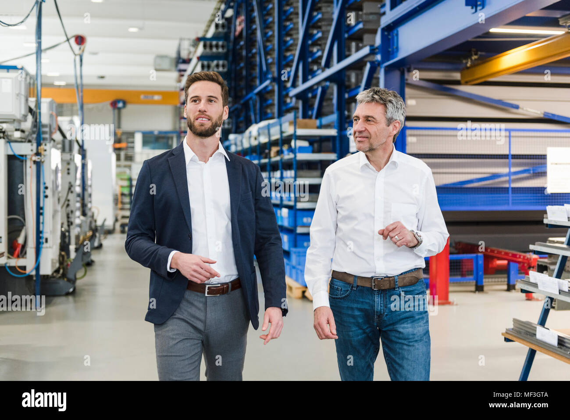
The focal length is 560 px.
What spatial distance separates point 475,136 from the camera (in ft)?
25.5

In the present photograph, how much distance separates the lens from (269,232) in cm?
224

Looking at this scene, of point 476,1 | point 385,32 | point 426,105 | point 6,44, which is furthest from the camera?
point 6,44

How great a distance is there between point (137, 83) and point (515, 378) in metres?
26.7

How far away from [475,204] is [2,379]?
216 inches

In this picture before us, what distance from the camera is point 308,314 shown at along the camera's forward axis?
606 cm

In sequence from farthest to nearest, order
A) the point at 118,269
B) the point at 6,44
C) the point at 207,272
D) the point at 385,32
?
the point at 6,44
the point at 118,269
the point at 385,32
the point at 207,272

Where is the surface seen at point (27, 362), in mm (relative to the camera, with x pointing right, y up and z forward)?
(-2094, -1237, 4574)

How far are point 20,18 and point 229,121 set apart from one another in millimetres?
8149

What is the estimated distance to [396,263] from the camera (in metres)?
2.25

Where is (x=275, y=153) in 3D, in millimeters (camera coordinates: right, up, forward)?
(-163, 977, 9719)

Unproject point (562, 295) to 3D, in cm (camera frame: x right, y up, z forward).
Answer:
(154, -47, 312)

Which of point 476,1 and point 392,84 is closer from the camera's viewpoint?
point 476,1

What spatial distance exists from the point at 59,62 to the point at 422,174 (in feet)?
77.4

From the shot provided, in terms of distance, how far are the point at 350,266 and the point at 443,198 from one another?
497 cm

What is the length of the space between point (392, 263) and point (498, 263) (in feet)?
20.3

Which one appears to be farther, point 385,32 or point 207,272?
point 385,32

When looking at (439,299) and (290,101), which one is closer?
(439,299)

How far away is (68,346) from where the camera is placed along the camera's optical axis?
504 cm

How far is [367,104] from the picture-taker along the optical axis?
2.29m

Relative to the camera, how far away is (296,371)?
4.20 m

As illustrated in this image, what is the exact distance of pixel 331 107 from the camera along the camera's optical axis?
9461 mm

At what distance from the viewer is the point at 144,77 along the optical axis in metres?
26.6
